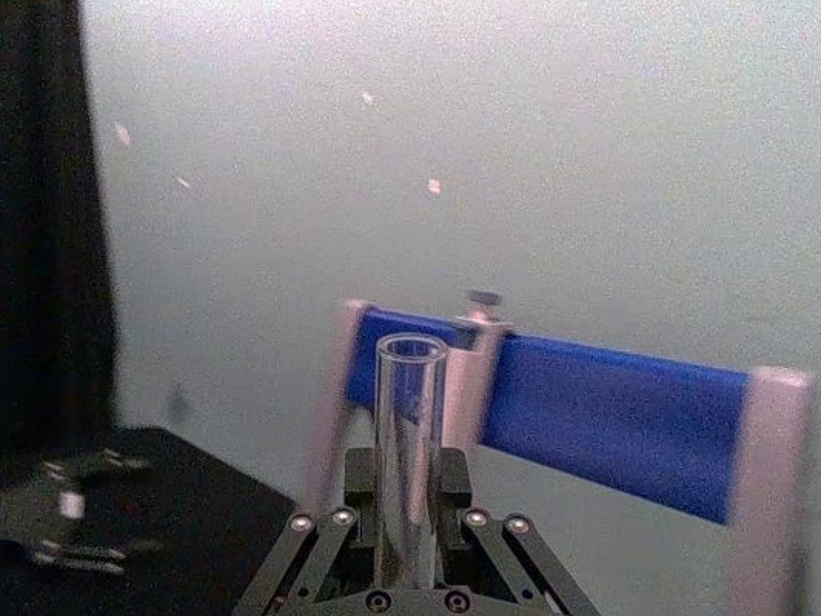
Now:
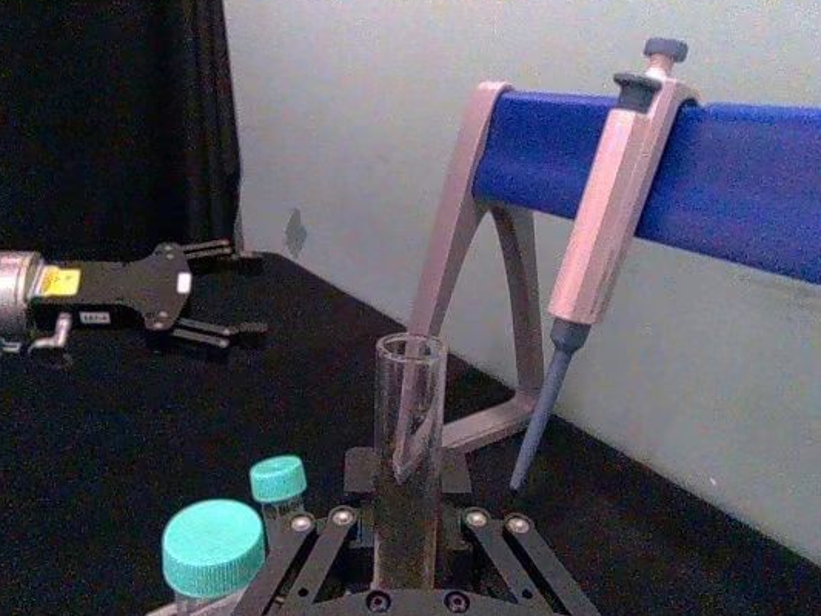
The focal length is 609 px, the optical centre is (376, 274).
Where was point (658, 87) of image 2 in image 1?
[484, 330]
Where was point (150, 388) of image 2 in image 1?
[28, 610]
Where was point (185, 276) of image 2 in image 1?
[75, 498]
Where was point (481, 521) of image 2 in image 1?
on the gripper
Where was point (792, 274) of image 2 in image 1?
[596, 475]
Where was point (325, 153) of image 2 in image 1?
[207, 331]
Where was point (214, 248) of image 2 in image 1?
[106, 461]
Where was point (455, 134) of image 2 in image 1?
[329, 322]
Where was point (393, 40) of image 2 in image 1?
[268, 237]
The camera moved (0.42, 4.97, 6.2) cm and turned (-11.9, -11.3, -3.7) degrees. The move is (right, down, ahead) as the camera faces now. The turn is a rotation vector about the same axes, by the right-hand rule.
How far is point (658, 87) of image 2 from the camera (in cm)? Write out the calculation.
Match in image 1: (484, 330)
Lens distortion: small
Corrected for the turn = (484, 330) rotated by (11.9, 11.3, 3.7) degrees = (615, 214)
Parallax in y = 214 − 87 = 127 px
Pixels from centre = 214 − 274 = -60 px
Depth = (focal length × move down − pixels from centre × move ahead) / parallax = (609 × 4.97 − (-60) × 6.2) / 127 = (3026.73 − (-372)) / 127 = 3398.73 / 127 = 26.8 cm
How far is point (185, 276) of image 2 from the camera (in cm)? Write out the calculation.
Match in image 1: (75, 498)
Lens distortion: small
Corrected for the turn = (75, 498) rotated by (11.9, 11.3, 3.7) degrees = (215, 338)
Parallax in y = 338 − 276 = 62 px
Pixels from centre = 338 − 274 = 64 px
Depth = (focal length × move down − pixels from centre × move ahead) / parallax = (609 × 4.97 − 64 × 6.2) / 62 = (3026.73 − 396.8) / 62 = 2629.93 / 62 = 42.4 cm
